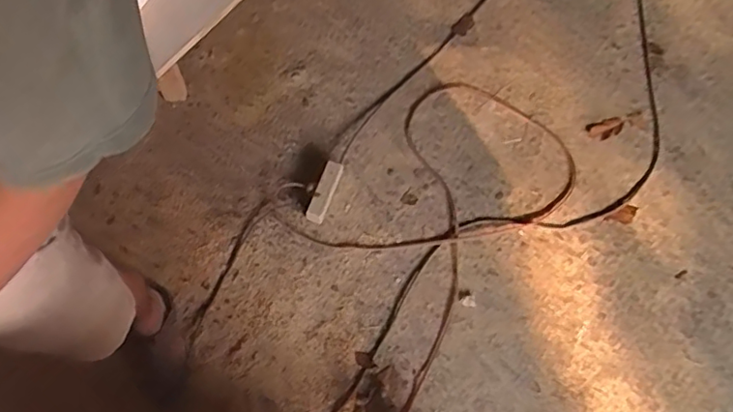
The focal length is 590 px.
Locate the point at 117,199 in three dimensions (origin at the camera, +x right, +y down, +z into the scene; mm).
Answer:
(-664, -18, 1499)

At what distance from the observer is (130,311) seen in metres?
0.831

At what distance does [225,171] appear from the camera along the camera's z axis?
157.7 cm

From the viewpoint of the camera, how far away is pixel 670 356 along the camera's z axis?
147.9 centimetres

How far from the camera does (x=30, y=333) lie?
657 mm

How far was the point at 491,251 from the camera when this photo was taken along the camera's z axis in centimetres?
153.5

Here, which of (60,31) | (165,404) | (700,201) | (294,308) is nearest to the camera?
(60,31)

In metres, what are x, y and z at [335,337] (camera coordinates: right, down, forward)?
(-0.079, 0.318, 1.408)

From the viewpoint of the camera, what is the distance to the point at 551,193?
1.609m

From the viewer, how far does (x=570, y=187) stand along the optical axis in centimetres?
161.9

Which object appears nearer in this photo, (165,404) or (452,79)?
(165,404)

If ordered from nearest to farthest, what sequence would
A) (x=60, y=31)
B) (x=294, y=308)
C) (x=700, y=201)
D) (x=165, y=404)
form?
(x=60, y=31)
(x=165, y=404)
(x=294, y=308)
(x=700, y=201)

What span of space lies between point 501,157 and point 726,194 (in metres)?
0.563

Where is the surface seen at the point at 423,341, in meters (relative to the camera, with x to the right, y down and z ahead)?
(0.133, 0.330, 1.432)

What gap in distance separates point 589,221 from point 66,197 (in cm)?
139.2

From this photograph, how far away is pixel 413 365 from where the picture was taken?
1406 mm

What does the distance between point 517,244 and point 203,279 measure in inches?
31.70

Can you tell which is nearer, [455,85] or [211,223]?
[211,223]

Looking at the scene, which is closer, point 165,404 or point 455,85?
point 165,404

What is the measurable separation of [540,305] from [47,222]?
1287 millimetres

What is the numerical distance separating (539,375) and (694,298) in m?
0.425

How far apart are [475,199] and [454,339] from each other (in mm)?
376

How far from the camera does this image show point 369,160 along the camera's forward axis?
5.286ft
